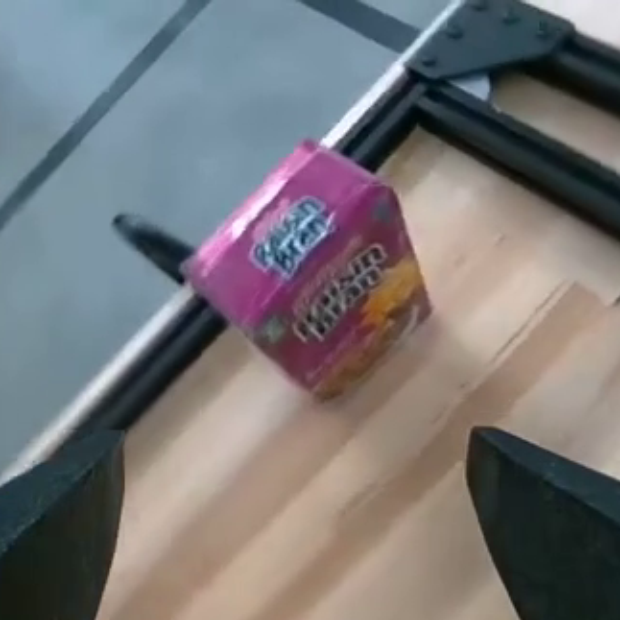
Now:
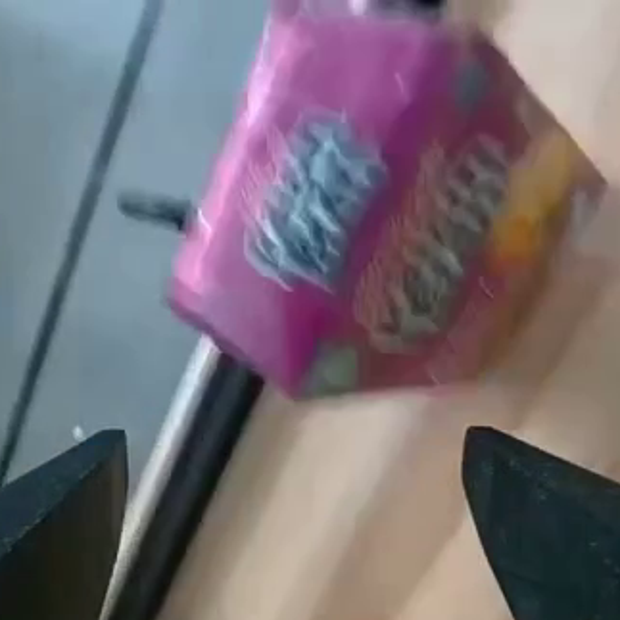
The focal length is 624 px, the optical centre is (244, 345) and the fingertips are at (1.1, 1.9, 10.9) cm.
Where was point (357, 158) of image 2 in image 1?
[324, 226]
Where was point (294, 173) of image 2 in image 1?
[290, 223]
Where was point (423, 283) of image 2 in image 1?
[327, 311]
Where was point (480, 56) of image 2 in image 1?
[391, 201]
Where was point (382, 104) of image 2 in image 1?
[342, 205]
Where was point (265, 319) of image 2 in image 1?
[247, 287]
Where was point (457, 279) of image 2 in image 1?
[342, 320]
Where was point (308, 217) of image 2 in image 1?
[290, 245]
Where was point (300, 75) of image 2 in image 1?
[307, 177]
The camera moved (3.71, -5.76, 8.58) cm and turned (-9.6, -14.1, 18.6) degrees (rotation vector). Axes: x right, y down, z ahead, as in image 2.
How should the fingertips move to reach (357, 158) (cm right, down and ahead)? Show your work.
In image 1: (324, 226)
Lens distortion: small
Without the rotation = (324, 226) rotated by (9.6, 14.1, -18.6) degrees = (428, 55)
Disparity in y = 55 - 158 = -103 px
Pixels from centre = 55 - 345 = -290 px
Depth = (focal length × move down - pixels from centre × move ahead) / disparity = (624 × (-5.76) - (-290) × 8.58) / (-103) = (-3594.24 - (-2488.2)) / (-103) = -1106.04 / (-103) = 10.7 cm
Right of the camera = (x - centre x) × depth / focal length = (357 - 244) × 10.7 / 624 = 1.9 cm
Down from the camera = (y - centre y) × depth / focal length = (158 - 345) × 10.7 / 624 = -3.2 cm
Offset = (right, down, depth) - fingertips = (1.9, -3.2, 10.7) - (1.1, 1.9, 10.9) = (0.8, -5.1, -0.2) cm
If I closed now, would that point be between the fingertips? no
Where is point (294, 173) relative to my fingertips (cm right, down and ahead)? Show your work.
In image 1: (290, 223)
Lens distortion: small
Without the rotation = (290, 223) rotated by (9.6, 14.1, -18.6) degrees = (390, 68)
Disparity in y = 68 - 173 = -105 px
Pixels from centre = 68 - 345 = -277 px
Depth = (focal length × move down - pixels from centre × move ahead) / disparity = (624 × (-5.76) - (-277) × 8.58) / (-105) = (-3594.24 - (-2376.66)) / (-105) = -1217.58 / (-105) = 11.6 cm
Right of the camera = (x - centre x) × depth / focal length = (294 - 244) × 11.6 / 624 = 0.9 cm
Down from the camera = (y - centre y) × depth / focal length = (173 - 345) × 11.6 / 624 = -3.2 cm
Offset = (right, down, depth) - fingertips = (0.9, -3.2, 11.6) - (1.1, 1.9, 10.9) = (-0.2, -5.1, 0.7) cm
If I closed now, would that point be between the fingertips? no
